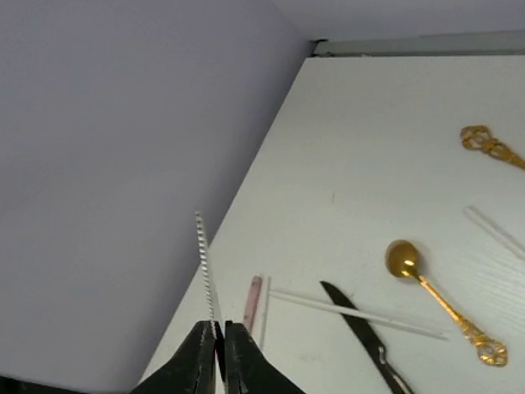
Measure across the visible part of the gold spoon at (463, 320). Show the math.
Actual size ≈ 15.7 cm
Edge pixels: (389, 246), (506, 363)
Size in pixels = sqrt((506 - 389)^2 + (363 - 246)^2) = 165 px
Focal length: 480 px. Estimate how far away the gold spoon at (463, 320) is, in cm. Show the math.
Distance = focal length * actual size / size in pixels = 480 * 15.7 / 165 = 45.7 cm
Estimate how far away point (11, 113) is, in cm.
58.4
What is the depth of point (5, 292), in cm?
65.5
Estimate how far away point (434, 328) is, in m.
0.43
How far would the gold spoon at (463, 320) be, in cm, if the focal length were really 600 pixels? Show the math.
Distance = focal length * actual size / size in pixels = 600 * 15.7 / 165 = 57.1 cm
